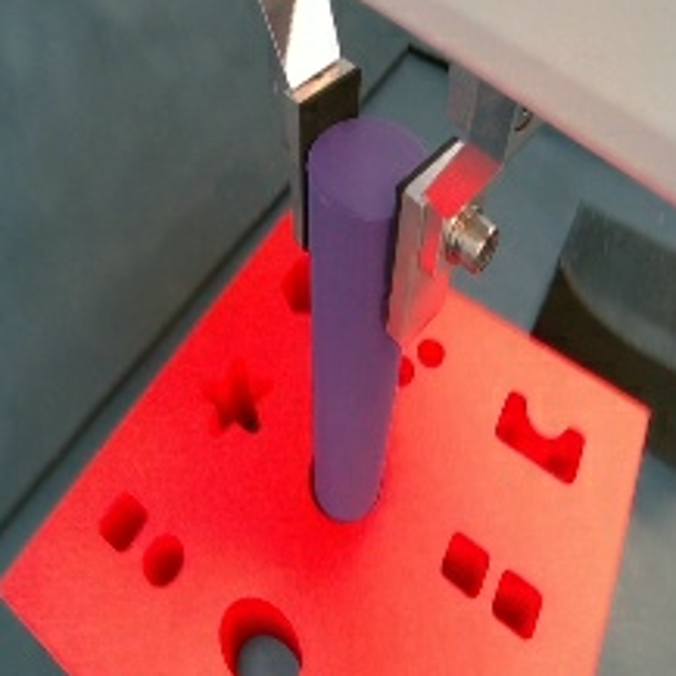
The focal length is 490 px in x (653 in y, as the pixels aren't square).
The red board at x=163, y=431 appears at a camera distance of 243 mm.
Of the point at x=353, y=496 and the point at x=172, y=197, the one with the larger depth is the point at x=172, y=197.
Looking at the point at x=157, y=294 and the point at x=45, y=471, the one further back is the point at x=157, y=294.
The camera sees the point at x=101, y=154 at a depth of 305 mm.
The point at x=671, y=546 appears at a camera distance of 276 mm.
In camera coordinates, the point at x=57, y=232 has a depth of 286 mm.
